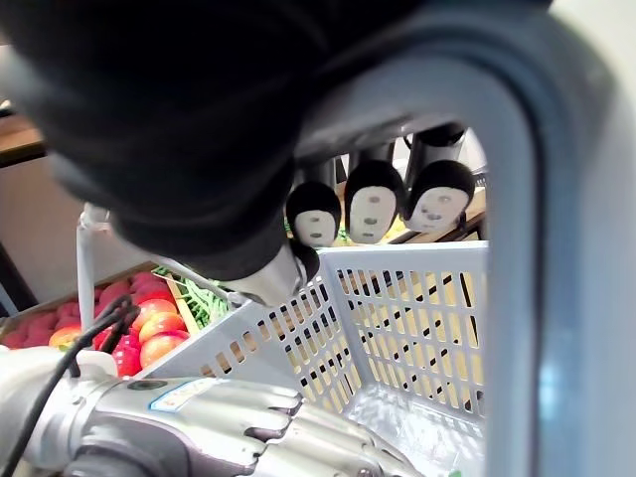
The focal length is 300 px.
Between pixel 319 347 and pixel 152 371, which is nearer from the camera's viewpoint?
pixel 152 371

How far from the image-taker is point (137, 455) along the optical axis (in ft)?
0.48

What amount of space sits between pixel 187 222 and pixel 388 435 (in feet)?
1.14

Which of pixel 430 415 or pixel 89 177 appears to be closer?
pixel 89 177

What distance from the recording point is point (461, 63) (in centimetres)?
5.5

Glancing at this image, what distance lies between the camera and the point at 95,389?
0.575 ft

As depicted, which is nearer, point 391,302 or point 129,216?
point 129,216

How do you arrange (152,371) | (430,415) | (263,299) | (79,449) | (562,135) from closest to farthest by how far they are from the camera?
(562,135), (263,299), (79,449), (152,371), (430,415)

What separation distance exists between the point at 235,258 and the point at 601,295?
0.243 ft

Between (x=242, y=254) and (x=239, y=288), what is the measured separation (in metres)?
0.02

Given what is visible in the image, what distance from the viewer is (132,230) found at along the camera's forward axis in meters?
0.07

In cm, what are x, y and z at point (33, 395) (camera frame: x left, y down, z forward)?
(16.3, 8.5, 17.1)

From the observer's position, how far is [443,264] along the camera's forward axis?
26.9 centimetres

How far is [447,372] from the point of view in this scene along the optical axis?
309mm

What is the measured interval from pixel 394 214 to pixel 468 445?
308mm

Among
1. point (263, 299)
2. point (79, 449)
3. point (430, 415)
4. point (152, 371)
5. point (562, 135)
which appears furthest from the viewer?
point (430, 415)

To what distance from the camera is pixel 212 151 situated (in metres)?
0.06

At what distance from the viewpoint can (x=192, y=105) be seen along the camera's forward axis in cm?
5.0

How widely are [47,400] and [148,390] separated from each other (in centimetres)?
5.9

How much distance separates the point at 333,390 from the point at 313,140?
357 mm

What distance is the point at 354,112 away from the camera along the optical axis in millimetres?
63

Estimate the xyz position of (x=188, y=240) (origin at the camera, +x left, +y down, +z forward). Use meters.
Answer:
(0.029, -0.002, 0.069)

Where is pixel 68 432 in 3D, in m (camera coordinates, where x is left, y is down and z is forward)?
(0.137, 0.103, 0.164)
